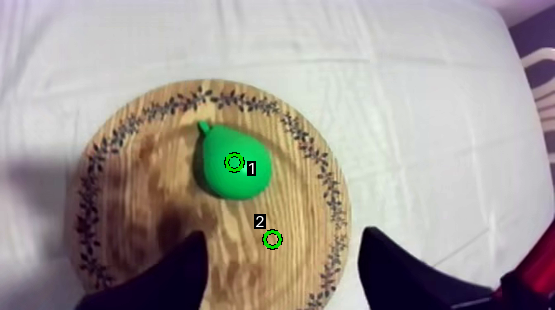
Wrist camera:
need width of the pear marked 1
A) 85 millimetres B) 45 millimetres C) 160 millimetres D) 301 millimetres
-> A
